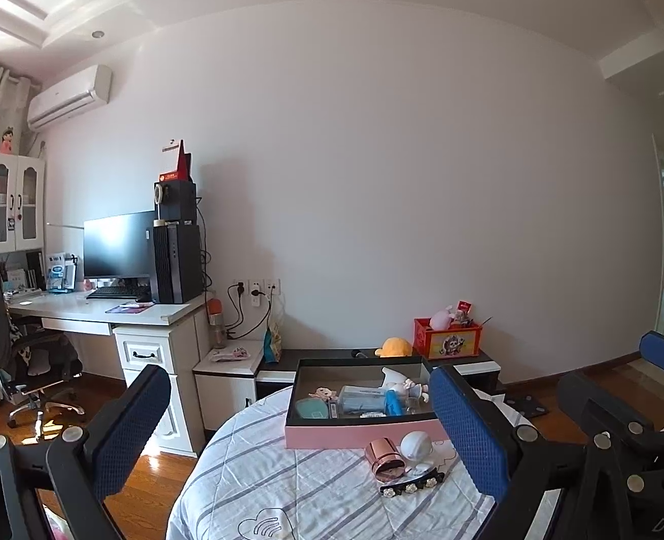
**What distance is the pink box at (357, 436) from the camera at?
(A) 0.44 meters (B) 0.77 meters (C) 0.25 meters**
(A)

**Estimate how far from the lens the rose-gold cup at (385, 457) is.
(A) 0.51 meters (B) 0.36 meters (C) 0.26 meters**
(B)

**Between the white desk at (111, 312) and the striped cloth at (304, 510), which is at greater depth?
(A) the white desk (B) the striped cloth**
(A)

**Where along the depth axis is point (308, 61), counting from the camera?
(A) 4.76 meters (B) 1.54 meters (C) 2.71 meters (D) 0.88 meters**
(B)

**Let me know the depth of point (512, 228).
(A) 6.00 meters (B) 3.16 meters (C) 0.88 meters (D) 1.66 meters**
(D)

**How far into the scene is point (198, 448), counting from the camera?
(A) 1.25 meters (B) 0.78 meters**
(A)

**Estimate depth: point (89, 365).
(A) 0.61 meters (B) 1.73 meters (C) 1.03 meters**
(B)

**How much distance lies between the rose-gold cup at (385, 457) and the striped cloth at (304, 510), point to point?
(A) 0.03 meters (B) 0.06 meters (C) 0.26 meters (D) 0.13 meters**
(D)

